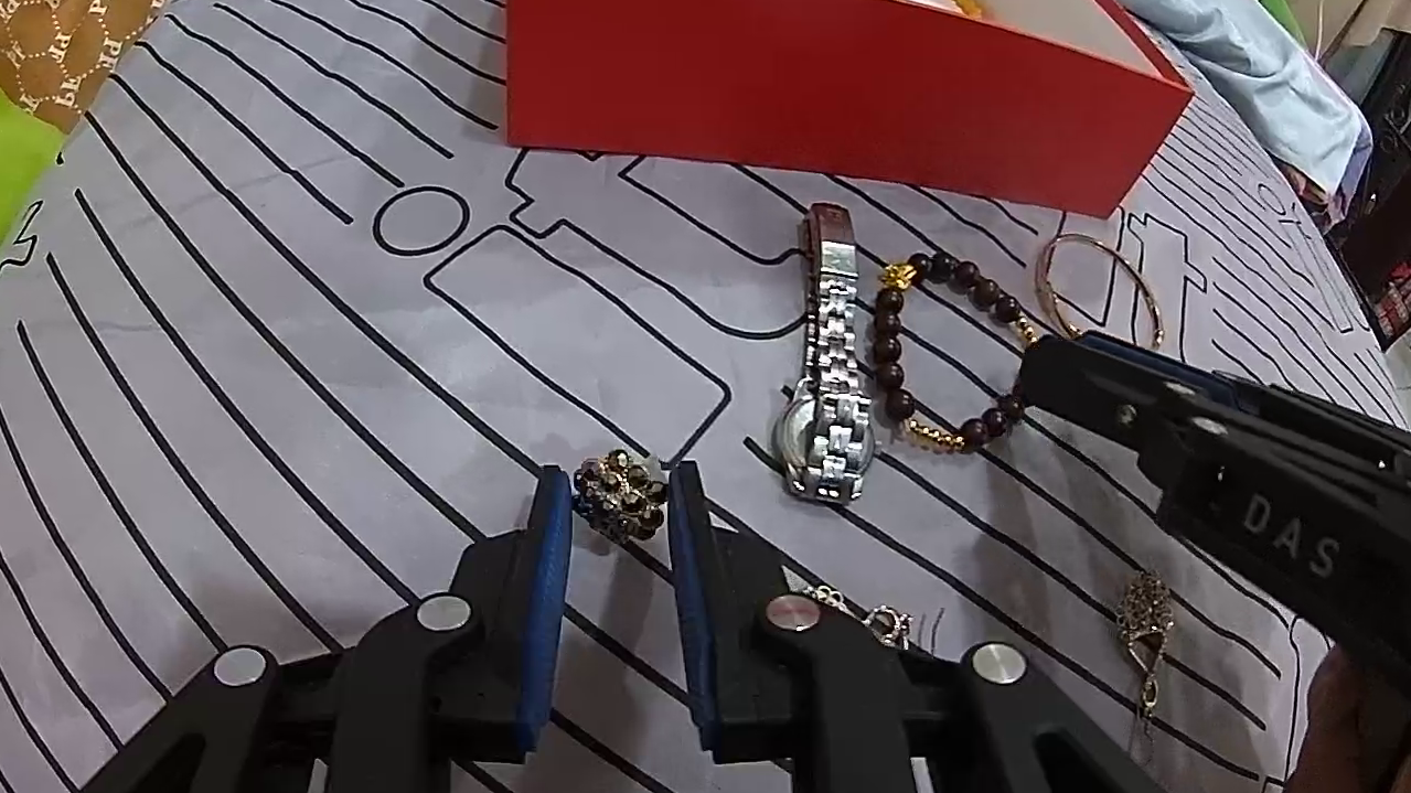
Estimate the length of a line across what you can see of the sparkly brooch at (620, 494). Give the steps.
Actual span ≈ 1.9 cm
Endpoints: (620, 449), (620, 543)
Span in the image = 543 − 449 = 94 px
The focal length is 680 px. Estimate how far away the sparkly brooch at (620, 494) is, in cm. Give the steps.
Distance = focal length × actual span ÷ span in the image = 680 × 1.9 ÷ 94 = 13.7 cm
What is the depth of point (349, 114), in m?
0.199
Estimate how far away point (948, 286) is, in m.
0.185
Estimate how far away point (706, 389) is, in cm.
15.8
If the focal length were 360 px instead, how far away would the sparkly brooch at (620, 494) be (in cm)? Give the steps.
Distance = focal length × actual span ÷ span in the image = 360 × 1.9 ÷ 94 = 7.3 cm
